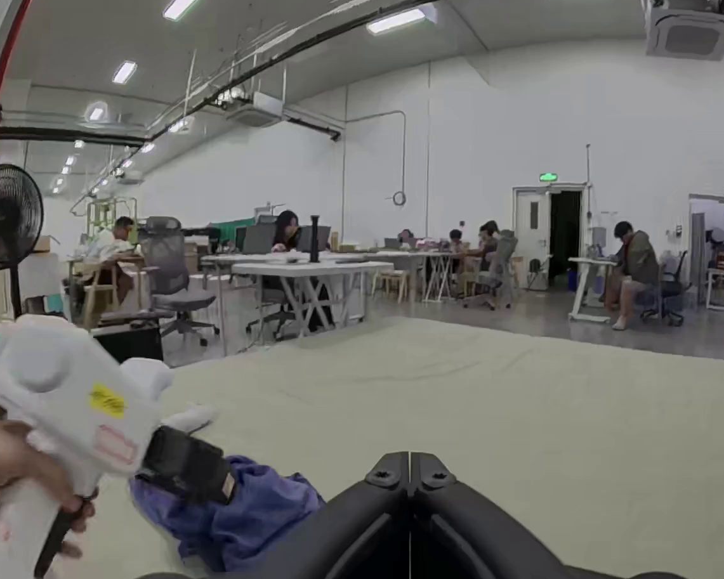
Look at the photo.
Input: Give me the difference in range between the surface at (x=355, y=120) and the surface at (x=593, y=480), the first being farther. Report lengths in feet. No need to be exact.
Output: roughly 27 feet
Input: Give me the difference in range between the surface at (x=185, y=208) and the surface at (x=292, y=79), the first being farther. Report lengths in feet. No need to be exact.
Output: roughly 6 feet
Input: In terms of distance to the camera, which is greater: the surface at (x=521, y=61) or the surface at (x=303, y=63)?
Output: the surface at (x=303, y=63)
